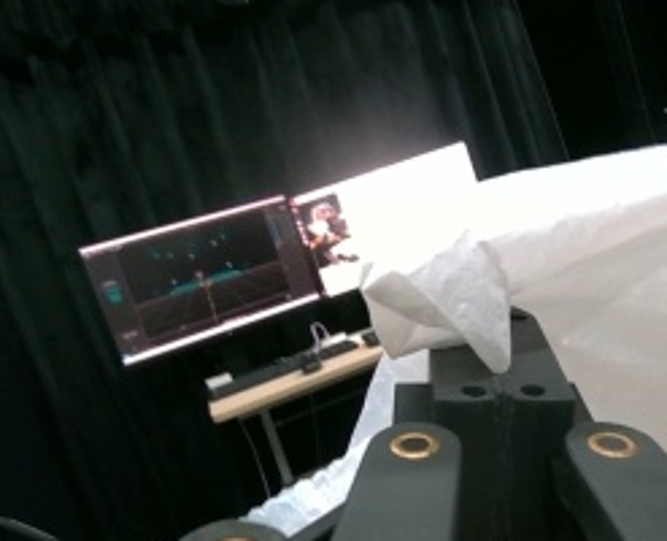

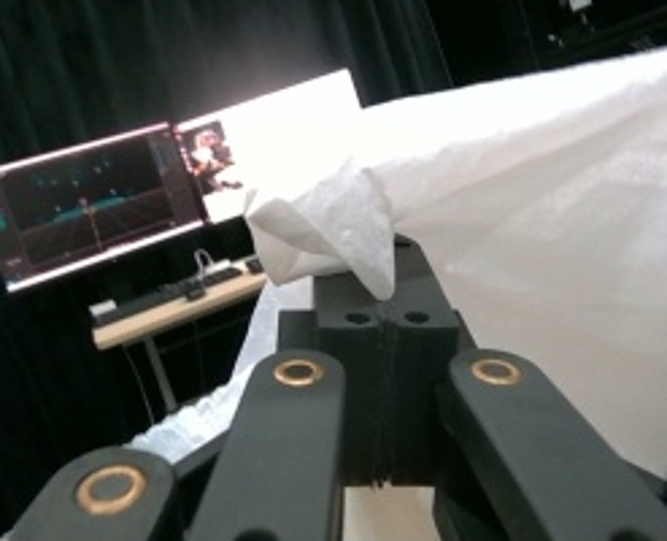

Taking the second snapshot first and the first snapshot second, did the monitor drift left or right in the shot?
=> Right.
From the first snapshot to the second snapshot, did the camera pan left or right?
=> Right.
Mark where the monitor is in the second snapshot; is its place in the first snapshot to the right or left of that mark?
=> Right.
